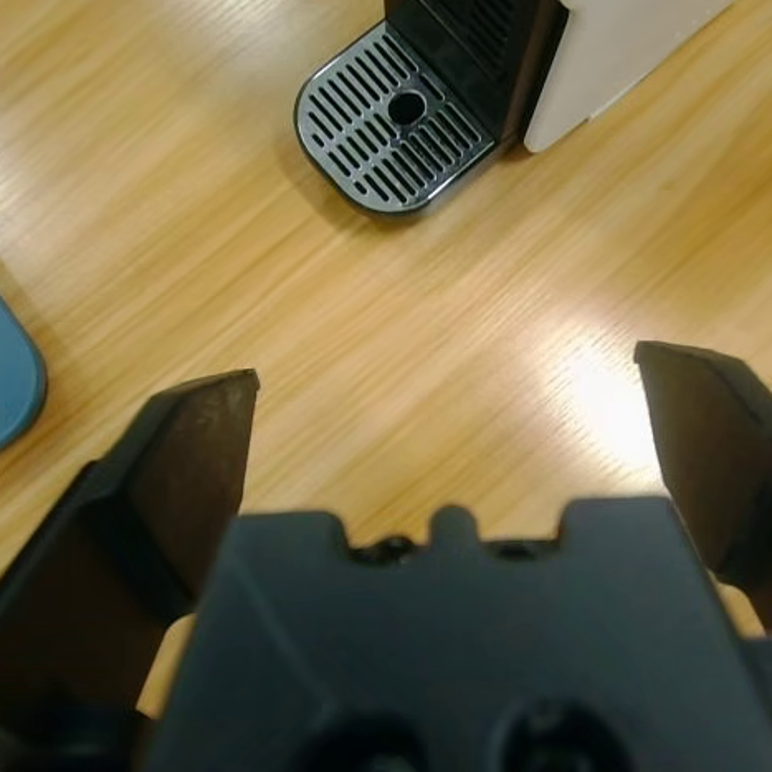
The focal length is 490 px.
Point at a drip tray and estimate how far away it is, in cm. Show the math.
Position in the image: (389, 134)
Endpoints: (329, 64), (440, 191)
Size in the image = √((440 - 329)² + (191 - 64)²) = 169 px
Real size ≈ 8.4 cm
Distance from the camera = focal length · real size / size in the image = 490 · 8.4 / 169 = 24.4 cm
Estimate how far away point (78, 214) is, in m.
0.251
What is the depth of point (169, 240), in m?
0.254
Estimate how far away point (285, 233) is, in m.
0.259
